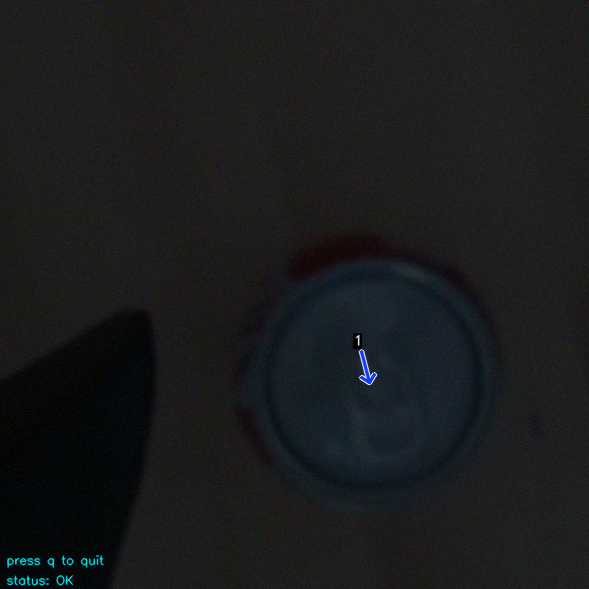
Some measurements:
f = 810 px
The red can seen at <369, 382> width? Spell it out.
six centimetres
